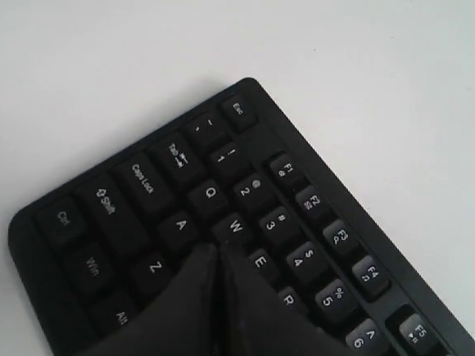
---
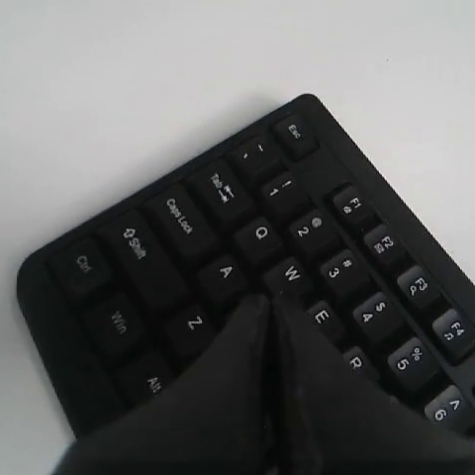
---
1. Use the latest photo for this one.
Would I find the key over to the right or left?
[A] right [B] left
[A] right
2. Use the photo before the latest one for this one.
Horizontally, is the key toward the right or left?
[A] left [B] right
[B] right
